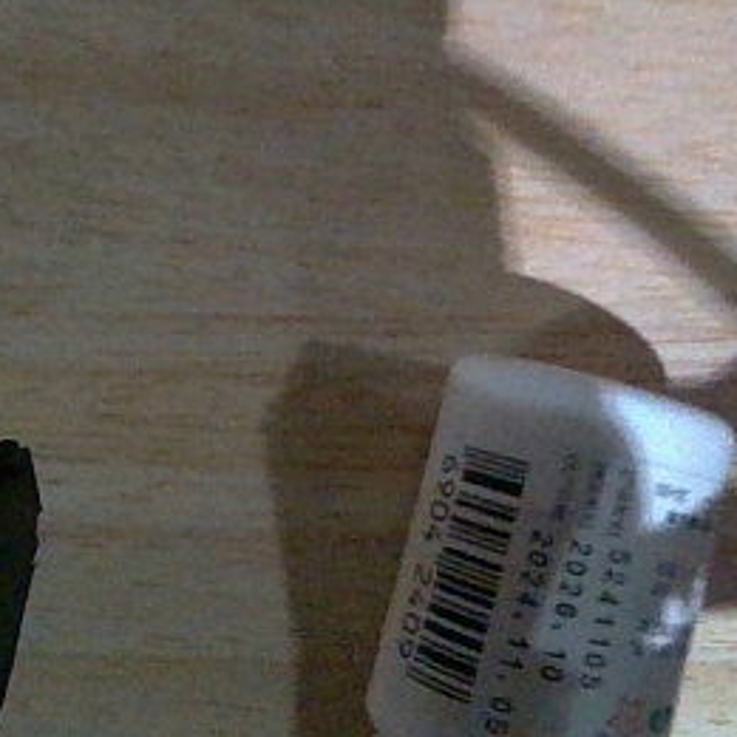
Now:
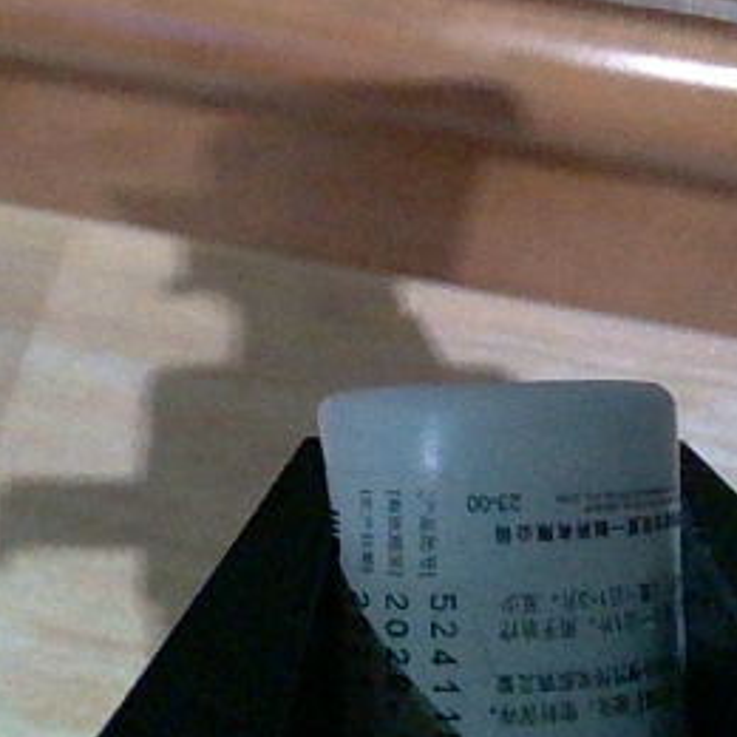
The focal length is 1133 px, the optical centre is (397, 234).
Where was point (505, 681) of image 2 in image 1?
moved
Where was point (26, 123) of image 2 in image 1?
out of view
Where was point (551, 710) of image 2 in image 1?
moved
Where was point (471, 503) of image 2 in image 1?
moved
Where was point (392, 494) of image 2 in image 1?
moved
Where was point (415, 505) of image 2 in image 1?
moved
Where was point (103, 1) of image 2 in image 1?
out of view
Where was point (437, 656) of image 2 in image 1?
moved
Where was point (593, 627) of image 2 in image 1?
moved
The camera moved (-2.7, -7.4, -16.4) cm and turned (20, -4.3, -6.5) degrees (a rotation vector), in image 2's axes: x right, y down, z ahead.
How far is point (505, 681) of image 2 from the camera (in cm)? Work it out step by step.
Match in image 1: it moved, so can't triangulate
Estimated depth: about 7.9 cm
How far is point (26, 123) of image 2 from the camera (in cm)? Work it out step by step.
Match in image 1: out of view, so can't triangulate
Estimated depth: about 19.6 cm
